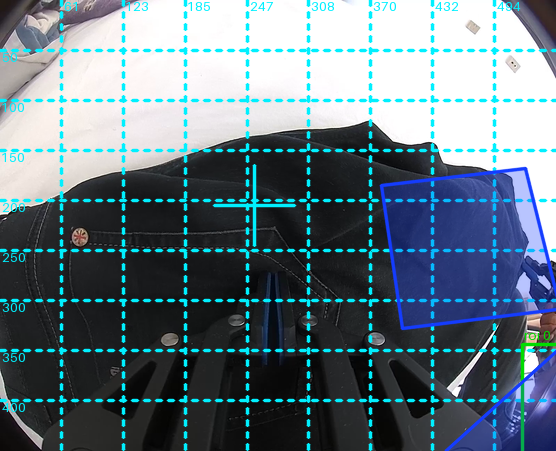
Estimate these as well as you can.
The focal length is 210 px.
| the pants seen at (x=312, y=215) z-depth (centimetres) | 12.6 |
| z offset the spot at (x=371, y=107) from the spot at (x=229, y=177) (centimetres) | 11.0 |
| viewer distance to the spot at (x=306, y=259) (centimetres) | 12.4 |
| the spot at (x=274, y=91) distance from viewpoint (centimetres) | 19.9 |
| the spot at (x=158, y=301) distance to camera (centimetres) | 10.4 |
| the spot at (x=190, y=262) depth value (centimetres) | 10.9 |
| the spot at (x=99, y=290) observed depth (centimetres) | 9.1 |
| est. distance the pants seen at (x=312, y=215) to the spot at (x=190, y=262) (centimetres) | 7.5 |
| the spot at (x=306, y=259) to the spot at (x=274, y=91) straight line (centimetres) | 18.2 |
